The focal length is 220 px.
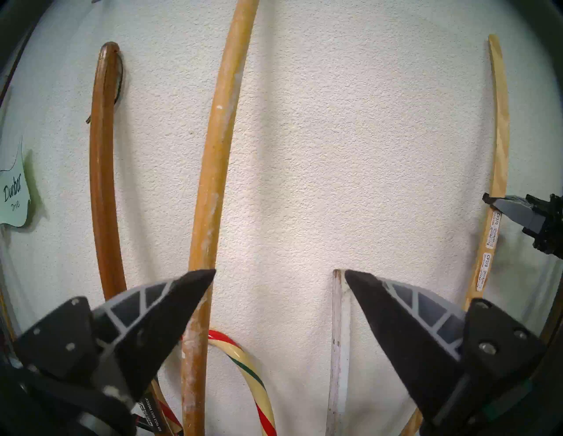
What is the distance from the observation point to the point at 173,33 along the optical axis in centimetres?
24.9

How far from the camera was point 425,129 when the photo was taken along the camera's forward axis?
269 millimetres

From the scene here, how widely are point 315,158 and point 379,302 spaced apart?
0.23 meters

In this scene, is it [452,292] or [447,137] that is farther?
[452,292]

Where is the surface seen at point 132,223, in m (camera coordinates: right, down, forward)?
(-0.221, 0.010, 0.301)

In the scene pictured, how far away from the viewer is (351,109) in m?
0.27

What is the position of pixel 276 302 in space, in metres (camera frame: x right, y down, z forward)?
(-0.005, 0.130, 0.319)

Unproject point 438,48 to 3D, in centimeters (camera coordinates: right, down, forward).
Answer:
(23.2, -24.7, 24.4)

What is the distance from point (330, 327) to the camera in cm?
32.6

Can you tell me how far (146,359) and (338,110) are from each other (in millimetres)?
303

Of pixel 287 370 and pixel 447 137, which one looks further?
pixel 287 370

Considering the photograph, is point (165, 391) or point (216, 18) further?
point (165, 391)

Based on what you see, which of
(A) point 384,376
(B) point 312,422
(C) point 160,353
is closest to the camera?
(C) point 160,353

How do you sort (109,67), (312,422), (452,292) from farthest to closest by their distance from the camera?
1. (312,422)
2. (452,292)
3. (109,67)

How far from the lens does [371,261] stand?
0.999ft

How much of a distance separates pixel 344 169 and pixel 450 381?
26.3cm

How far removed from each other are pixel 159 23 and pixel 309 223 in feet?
1.20

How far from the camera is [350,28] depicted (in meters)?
0.24

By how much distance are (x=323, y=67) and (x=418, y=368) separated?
12.34 inches

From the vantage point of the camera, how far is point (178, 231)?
301 millimetres

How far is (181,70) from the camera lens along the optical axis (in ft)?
0.85

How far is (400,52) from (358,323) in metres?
0.40

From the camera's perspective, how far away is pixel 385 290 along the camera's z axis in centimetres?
8.3
